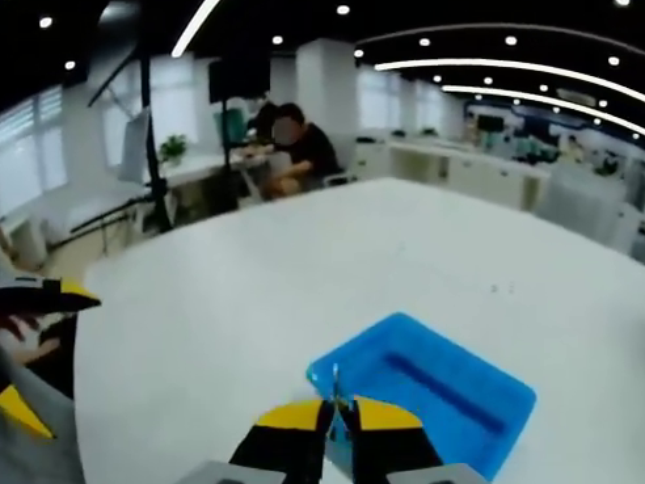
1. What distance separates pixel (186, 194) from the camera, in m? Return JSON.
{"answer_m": 2.333}
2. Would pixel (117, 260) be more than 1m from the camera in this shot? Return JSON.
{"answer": false}
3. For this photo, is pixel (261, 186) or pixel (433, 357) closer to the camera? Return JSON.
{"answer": "pixel (433, 357)"}
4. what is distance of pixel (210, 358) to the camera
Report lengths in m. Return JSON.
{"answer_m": 0.289}
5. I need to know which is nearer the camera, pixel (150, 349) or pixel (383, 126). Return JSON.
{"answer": "pixel (150, 349)"}
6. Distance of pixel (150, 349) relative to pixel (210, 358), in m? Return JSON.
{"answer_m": 0.095}
